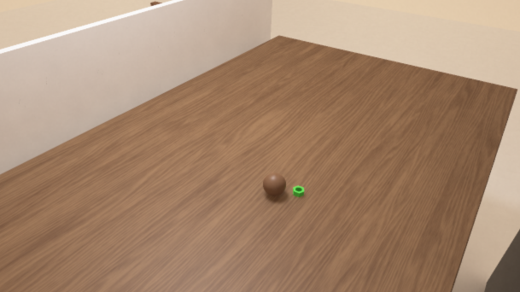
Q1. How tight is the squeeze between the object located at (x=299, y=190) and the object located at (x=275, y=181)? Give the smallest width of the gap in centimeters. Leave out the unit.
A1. 1.6

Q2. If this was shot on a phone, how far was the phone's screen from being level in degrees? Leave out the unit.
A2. 57

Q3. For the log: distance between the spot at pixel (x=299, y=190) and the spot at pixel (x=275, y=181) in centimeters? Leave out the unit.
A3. 6.3

